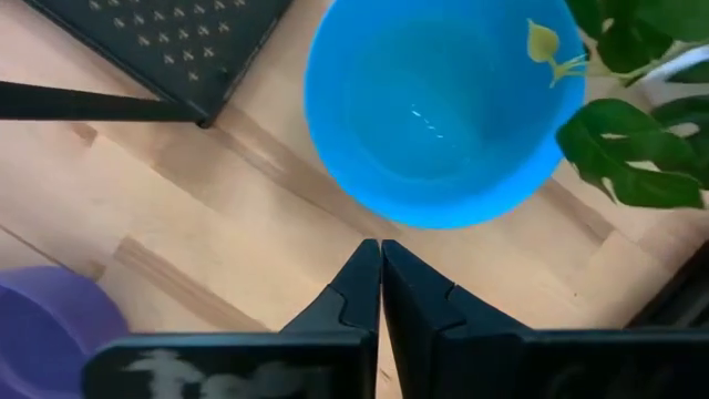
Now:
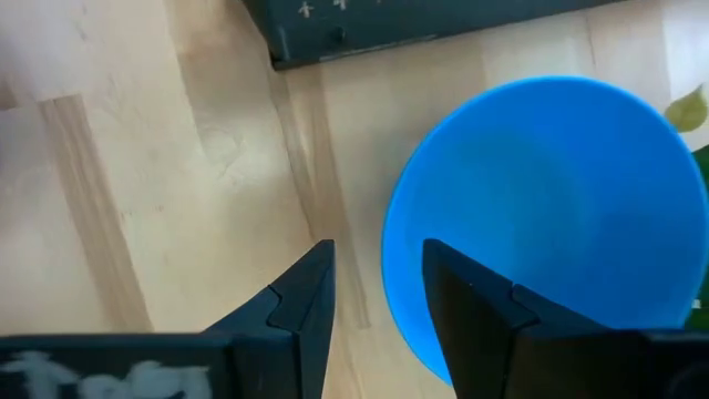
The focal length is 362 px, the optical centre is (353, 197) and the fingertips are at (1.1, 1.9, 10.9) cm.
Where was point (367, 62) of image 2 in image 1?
[254, 73]
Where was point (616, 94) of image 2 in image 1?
out of view
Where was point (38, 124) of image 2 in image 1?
[122, 267]
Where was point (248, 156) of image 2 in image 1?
[239, 190]
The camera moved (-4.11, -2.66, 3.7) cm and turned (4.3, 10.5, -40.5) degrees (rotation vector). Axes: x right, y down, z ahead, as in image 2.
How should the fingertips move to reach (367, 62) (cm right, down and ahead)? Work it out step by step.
Match in image 1: (254, 73)
Lens distortion: small
Corrected for the turn = (254, 73) rotated by (-4.3, -10.5, 40.5) degrees = (288, 39)
Parallax in x = 288 - 367 = -79 px
Pixels from centre = 288 - 353 = -65 px
Depth = (focal length * move right - pixels from centre * move ahead) / parallax = (362 * (-4.11) - (-65) * 3.7) / (-79) = (-1487.82 - (-240.5)) / (-79) = -1247.32 / (-79) = 15.8 cm
Right of the camera = (x - centre x) * depth / focal length = (367 - 353) * 15.8 / 362 = 0.6 cm
Down from the camera = (y - centre y) * depth / focal length = (62 - 197) * 15.8 / 362 = -5.9 cm
From the fingertips = (right, down, depth) - fingertips = (0.6, -5.9, 15.8) - (1.1, 1.9, 10.9) = (-0.5, -7.8, 4.9) cm
Between the fingers? no
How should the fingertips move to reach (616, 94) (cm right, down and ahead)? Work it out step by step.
Match in image 1: out of view, so can't triangulate
Depth ~ 12.2 cm
Right of the camera = (x - centre x) * depth / focal length = (616 - 353) * 12.2 / 362 = 8.9 cm
Down from the camera = (y - centre y) * depth / focal length = (94 - 197) * 12.2 / 362 = -3.5 cm
From the fingertips = (right, down, depth) - fingertips = (8.9, -3.5, 12.2) - (1.1, 1.9, 10.9) = (7.8, -5.4, 1.3) cm
Between the fingers? no
